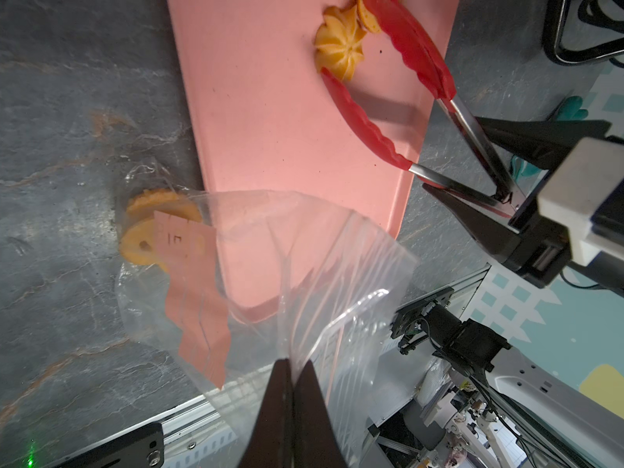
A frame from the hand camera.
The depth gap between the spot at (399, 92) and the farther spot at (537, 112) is 21.6 centimeters.
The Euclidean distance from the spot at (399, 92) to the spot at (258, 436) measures 25.3 centimeters.
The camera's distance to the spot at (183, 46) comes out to 12.5 centimeters.
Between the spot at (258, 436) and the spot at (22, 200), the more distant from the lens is the spot at (22, 200).
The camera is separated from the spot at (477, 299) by 79.9 centimeters.
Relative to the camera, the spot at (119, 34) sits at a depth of 11.2 centimeters.
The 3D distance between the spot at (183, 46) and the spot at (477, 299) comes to 90.2 centimeters.
